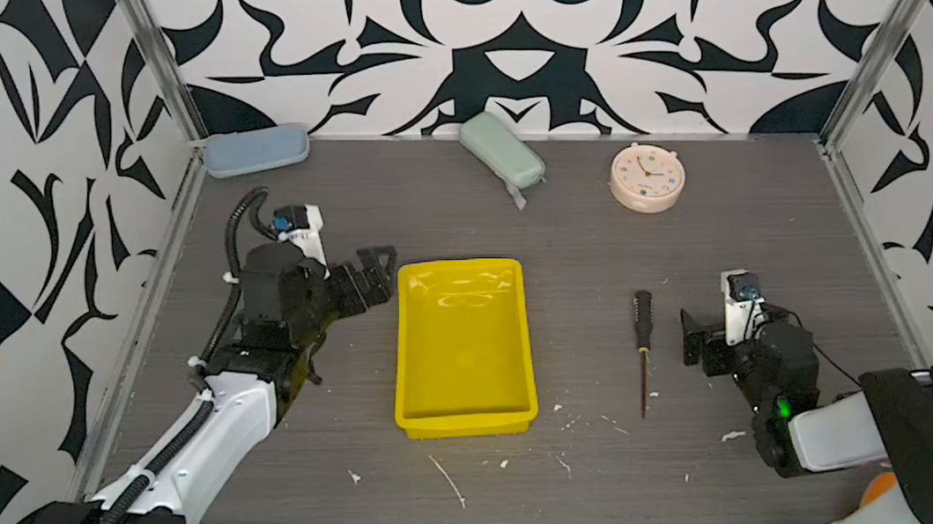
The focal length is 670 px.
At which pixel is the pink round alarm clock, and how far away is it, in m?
(646, 178), 1.142 m
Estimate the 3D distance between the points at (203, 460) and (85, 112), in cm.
66.0
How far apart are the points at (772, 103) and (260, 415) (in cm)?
102.6
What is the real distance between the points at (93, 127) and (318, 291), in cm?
48.3
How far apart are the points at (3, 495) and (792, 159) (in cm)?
129.4
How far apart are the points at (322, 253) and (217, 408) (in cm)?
25.0
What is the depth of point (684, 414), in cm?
90.6
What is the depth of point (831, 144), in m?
1.266
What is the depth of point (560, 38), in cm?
112.4
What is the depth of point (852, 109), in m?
1.197
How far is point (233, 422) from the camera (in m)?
0.554
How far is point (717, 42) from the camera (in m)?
1.131
